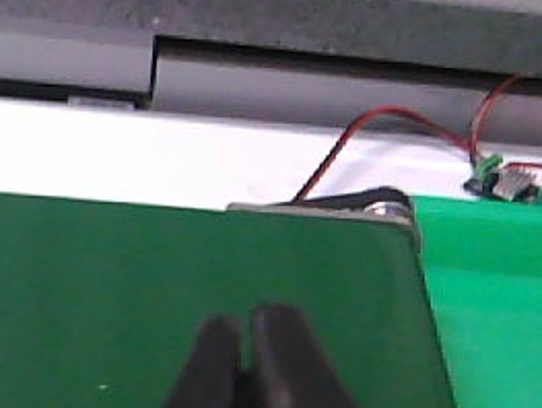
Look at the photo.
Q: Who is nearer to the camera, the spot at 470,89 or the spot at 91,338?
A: Pretty sure it's the spot at 91,338.
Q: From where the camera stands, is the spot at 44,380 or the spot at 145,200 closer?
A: Going with the spot at 44,380.
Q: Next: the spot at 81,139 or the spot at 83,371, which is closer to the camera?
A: The spot at 83,371 is closer.
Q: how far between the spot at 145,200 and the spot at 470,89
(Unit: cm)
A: They're about 20.6 cm apart.
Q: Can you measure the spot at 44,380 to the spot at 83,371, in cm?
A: My estimate is 1.3 cm.
